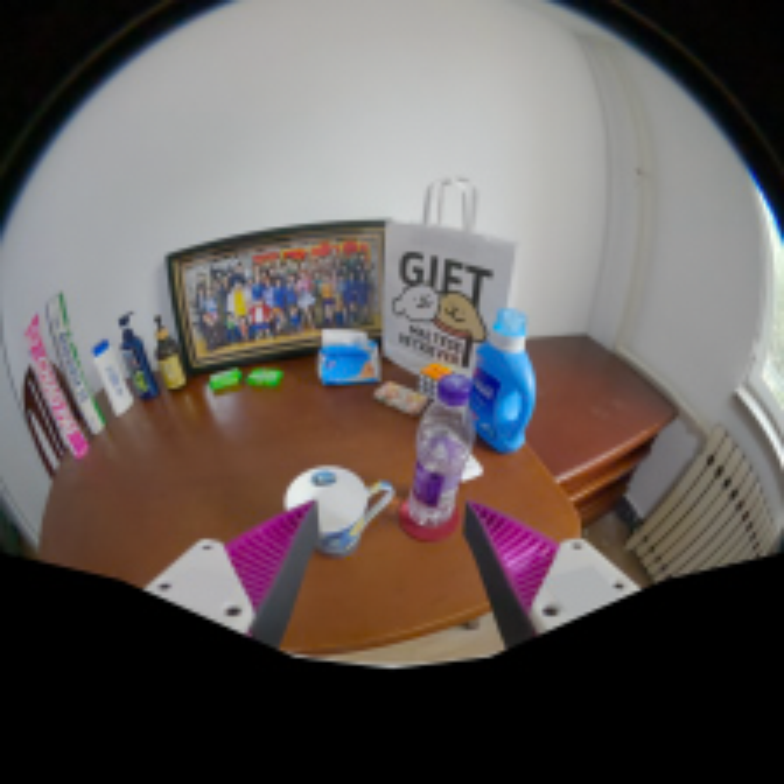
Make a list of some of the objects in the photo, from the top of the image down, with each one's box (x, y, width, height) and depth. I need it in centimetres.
1. white gift bag: [382, 178, 132, 196]; 59.8 cm
2. framed group photo: [168, 220, 217, 154]; 70.4 cm
3. blue detergent bottle: [469, 308, 67, 144]; 48.8 cm
4. dark pump bottle: [154, 315, 32, 73]; 60.5 cm
5. blue tissue pack: [318, 340, 64, 45]; 68.8 cm
6. green small packet: [245, 368, 39, 17]; 67.8 cm
7. green small packet: [210, 368, 32, 24]; 66.9 cm
8. clear plastic bottle: [406, 374, 70, 154]; 30.2 cm
9. snack packet: [374, 382, 56, 34]; 63.7 cm
10. white mug: [284, 466, 112, 90]; 30.8 cm
11. red round coaster: [399, 500, 63, 42]; 38.8 cm

